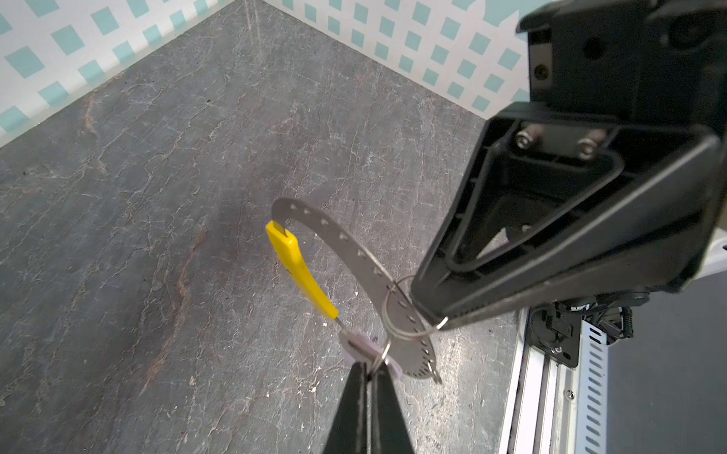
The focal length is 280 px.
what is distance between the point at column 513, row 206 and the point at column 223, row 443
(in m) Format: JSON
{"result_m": 0.334}
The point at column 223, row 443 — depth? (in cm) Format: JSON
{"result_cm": 28.7}
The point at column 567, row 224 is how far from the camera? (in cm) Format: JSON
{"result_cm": 7.8}
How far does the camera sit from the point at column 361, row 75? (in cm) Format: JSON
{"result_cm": 54.9}
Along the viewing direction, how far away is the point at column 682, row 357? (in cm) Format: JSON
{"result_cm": 40.8}
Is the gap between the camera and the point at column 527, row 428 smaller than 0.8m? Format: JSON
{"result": true}
